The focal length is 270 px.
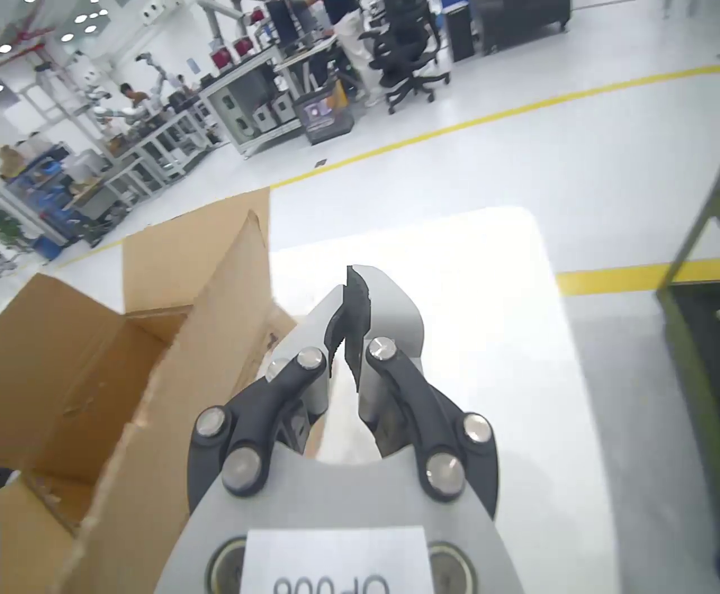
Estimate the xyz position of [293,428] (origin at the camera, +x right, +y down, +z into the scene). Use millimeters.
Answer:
(-17, 42, 78)

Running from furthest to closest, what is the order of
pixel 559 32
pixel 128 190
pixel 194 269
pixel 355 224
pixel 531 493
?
pixel 128 190
pixel 559 32
pixel 355 224
pixel 194 269
pixel 531 493

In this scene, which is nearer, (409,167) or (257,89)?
(409,167)

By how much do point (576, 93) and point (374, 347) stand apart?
2.444m

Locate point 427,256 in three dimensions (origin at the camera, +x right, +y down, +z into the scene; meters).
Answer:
(0.122, -0.048, 0.432)

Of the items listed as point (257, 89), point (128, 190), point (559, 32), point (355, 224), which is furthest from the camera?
point (128, 190)

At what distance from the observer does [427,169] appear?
1.699m

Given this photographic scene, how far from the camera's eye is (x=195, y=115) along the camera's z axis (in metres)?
4.183

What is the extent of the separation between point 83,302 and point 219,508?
1.541 feet

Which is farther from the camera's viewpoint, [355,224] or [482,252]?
[355,224]

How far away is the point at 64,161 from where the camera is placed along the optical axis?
3651 mm

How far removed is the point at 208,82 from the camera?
121.43 inches

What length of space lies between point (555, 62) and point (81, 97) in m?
6.016

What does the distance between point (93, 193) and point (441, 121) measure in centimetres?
486.6

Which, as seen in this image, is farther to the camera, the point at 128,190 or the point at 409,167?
the point at 128,190

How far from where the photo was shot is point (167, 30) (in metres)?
4.042

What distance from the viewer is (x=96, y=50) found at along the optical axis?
4.054 metres

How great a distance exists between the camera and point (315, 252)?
57.3 cm

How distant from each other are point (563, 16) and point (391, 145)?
217.5 cm

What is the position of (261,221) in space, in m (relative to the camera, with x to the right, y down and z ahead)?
(-0.094, -0.067, 0.282)

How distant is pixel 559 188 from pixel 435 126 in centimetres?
118.2

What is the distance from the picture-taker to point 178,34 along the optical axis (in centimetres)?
407.8

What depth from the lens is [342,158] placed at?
91.24 inches
